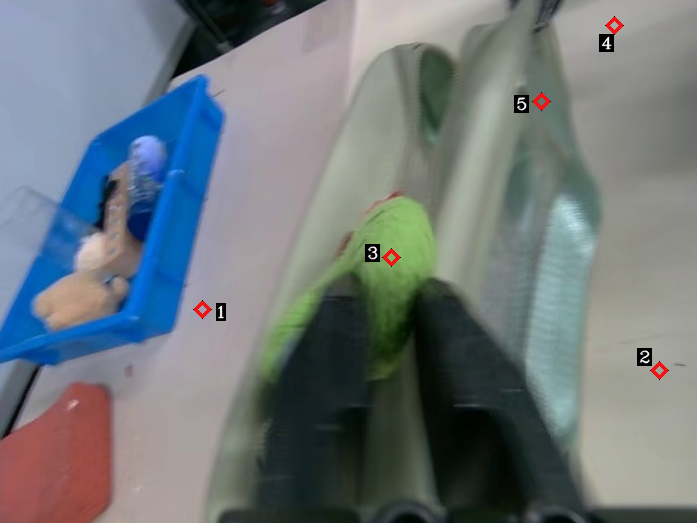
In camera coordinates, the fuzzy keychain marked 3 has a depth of 89 millimeters.
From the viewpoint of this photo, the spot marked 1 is 414 millimeters away.
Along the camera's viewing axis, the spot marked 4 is 328 millimeters out.
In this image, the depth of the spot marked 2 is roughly 211 millimeters.
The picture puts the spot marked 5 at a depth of 163 millimeters.
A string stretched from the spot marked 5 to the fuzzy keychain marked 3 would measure 115 millimeters.
